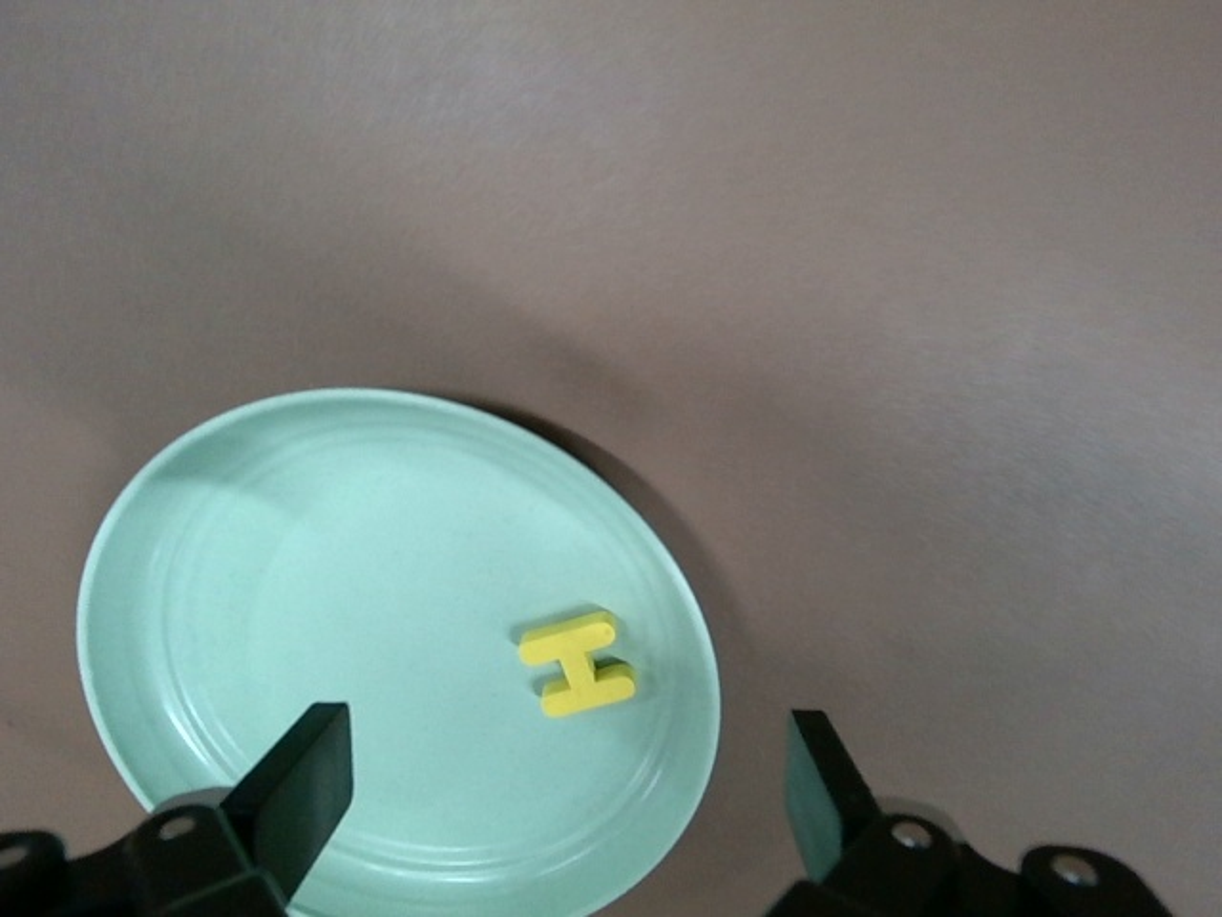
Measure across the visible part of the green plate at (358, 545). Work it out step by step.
Physical size ~ 19.4 cm
Opposite edges: (81, 653), (713, 653)
Size in pixels = 713 - 81 = 632 px
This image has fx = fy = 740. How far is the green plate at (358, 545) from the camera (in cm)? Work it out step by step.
Distance = focal length * physical size / size in pixels = 740 * 19.4 / 632 = 22.7 cm
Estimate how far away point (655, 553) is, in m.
0.20
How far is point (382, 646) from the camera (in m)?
0.25
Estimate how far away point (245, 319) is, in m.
0.22
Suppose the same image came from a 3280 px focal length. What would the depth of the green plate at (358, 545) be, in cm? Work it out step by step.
Distance = focal length * physical size / size in pixels = 3280 * 19.4 / 632 = 100.7 cm
